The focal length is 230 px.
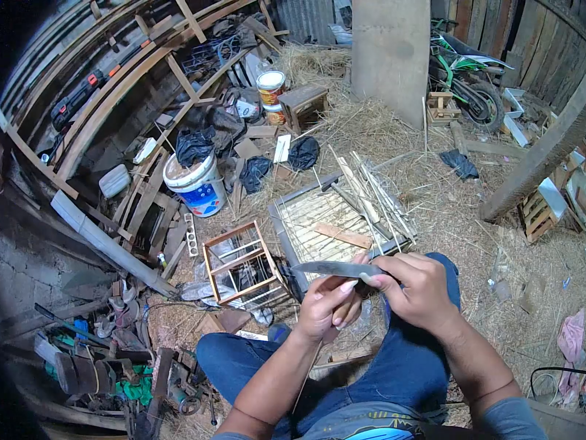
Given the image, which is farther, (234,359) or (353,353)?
(353,353)

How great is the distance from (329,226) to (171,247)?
3.404 feet

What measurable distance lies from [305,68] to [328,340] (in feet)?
6.458

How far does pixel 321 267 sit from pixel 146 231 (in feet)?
4.654

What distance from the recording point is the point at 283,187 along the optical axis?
1220 mm

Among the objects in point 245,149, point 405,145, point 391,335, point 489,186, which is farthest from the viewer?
point 245,149

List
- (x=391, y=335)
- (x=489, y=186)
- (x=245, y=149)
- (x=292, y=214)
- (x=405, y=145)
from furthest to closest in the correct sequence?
(x=245, y=149), (x=405, y=145), (x=489, y=186), (x=292, y=214), (x=391, y=335)

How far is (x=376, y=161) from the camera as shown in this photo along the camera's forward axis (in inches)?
46.21

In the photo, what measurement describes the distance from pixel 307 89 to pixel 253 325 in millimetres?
1335

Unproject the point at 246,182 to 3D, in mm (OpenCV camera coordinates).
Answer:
(-275, -217, 1293)

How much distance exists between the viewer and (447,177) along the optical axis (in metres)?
1.000

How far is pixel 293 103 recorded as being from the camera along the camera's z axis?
1194 mm

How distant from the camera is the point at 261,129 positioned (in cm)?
151.1

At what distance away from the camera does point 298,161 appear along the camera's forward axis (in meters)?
1.247

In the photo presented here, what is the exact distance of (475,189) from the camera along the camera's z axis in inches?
35.82

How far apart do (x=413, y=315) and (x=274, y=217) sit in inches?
23.36

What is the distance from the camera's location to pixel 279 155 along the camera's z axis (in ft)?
4.392

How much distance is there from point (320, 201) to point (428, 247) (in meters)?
0.574

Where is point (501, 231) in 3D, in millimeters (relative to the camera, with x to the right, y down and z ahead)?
(1017, 47, 757)

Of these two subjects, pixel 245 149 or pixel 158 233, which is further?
pixel 245 149

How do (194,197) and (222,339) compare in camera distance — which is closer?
(222,339)

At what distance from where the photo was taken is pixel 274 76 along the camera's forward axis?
124.4 centimetres

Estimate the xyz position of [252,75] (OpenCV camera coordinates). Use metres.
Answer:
(-0.379, -1.220, 1.616)
